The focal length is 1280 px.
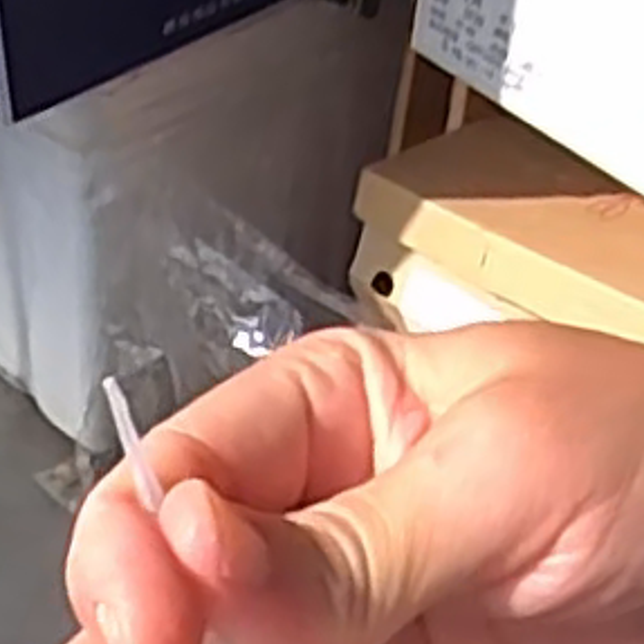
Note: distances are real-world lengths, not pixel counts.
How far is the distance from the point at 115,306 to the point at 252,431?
699mm

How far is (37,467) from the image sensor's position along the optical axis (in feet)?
3.249

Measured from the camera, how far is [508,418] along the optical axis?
6.85 inches

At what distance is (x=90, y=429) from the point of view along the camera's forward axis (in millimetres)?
965

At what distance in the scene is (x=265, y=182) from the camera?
0.950 meters

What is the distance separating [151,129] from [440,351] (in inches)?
25.12

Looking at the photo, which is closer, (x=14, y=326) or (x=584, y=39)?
(x=584, y=39)

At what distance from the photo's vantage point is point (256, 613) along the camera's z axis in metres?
0.159

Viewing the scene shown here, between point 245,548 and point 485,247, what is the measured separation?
22.33 inches

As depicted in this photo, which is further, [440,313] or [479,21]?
[440,313]

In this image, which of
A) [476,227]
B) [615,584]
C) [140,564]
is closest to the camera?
[140,564]

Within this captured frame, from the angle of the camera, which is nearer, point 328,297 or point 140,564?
point 140,564

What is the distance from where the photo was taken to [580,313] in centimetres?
68.9

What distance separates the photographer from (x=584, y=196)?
74.5 cm

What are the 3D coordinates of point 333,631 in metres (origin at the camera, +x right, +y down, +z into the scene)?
(0.001, 0.040, 0.166)

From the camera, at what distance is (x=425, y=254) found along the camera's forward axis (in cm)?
74.8

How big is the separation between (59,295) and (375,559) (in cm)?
74.8

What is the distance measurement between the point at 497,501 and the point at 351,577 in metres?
0.022

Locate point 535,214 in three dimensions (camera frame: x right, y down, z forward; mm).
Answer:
(121, -62, 734)

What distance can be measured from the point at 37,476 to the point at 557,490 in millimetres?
858

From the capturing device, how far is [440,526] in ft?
0.556

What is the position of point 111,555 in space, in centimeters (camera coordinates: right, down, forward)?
(-2.5, 2.8, 15.2)

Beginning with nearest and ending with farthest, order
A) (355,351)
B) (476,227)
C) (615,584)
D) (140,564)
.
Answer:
(140,564) → (615,584) → (355,351) → (476,227)
